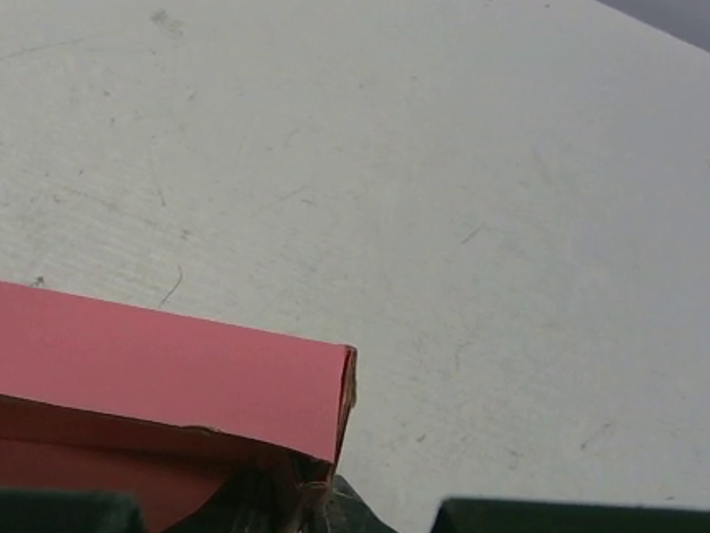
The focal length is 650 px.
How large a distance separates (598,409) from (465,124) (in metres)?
0.16

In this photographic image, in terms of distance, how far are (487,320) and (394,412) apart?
65 mm

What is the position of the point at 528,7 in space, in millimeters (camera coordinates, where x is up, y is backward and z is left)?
(179, -454, -120)

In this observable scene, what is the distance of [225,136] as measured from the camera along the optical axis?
28.0 centimetres

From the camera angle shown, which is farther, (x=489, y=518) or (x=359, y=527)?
(x=359, y=527)

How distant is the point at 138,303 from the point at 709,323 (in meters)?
0.26

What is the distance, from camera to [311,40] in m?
0.34

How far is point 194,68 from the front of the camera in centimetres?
29.8

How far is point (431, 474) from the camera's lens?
22.5 centimetres

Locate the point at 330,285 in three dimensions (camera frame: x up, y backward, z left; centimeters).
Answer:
(-0.7, -25.5, 1.0)

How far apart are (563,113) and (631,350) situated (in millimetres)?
157

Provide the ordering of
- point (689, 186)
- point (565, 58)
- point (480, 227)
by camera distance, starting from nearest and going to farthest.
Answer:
point (480, 227) → point (689, 186) → point (565, 58)

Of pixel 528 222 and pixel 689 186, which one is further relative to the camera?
pixel 689 186

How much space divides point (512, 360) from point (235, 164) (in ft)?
0.45

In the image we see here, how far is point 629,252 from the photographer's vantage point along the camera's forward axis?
1.099 ft

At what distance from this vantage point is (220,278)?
0.781 feet

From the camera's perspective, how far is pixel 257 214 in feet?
0.86

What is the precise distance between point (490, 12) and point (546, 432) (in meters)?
0.29

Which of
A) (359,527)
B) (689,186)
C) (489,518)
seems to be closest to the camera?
(489,518)

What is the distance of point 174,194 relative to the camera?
0.25m

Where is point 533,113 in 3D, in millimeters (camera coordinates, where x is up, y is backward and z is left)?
(88, -379, -101)

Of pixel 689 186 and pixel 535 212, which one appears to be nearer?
pixel 535 212

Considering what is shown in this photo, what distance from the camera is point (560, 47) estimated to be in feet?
1.44
